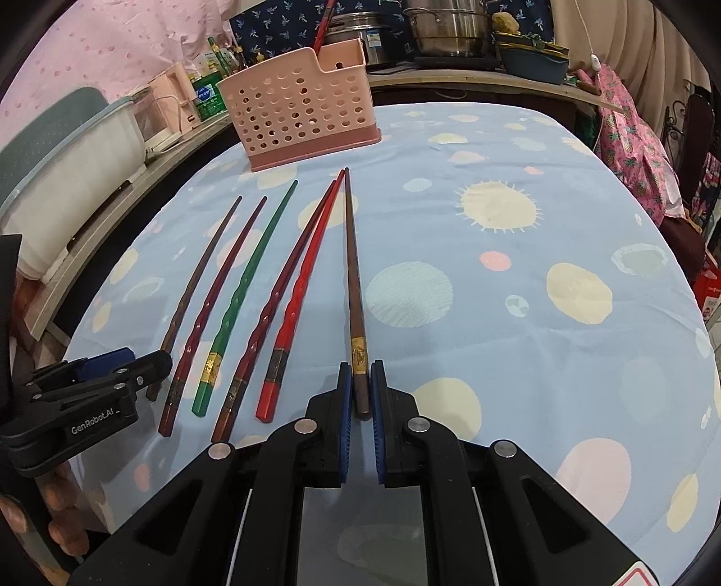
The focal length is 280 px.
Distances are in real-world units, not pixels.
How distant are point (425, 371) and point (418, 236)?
0.311 feet

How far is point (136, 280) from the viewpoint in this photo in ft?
0.81

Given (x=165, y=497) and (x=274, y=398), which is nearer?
(x=165, y=497)

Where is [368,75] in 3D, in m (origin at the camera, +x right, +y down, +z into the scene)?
(0.018, -0.687, 0.637)

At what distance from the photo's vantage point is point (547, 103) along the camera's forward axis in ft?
1.73

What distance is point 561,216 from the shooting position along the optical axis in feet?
0.55

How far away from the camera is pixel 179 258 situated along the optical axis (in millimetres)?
244

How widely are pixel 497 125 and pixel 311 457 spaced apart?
0.42 meters

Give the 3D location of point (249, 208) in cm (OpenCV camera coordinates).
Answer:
(-11.7, -9.9, 26.4)

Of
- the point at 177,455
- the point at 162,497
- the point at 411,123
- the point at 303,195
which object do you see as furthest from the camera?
the point at 411,123

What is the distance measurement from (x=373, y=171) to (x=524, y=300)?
189mm

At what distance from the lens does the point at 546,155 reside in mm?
227

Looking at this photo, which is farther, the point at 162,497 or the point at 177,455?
the point at 177,455

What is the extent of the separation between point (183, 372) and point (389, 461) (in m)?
0.15

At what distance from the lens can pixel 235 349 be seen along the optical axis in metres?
0.16

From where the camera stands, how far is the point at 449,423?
0.352 feet

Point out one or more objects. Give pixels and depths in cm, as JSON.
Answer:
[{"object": "pink perforated utensil holder", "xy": [297, 117], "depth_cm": 28.0}, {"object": "tablecloth", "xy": [518, 280], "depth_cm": 14.2}]

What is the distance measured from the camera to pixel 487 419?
10.4 centimetres
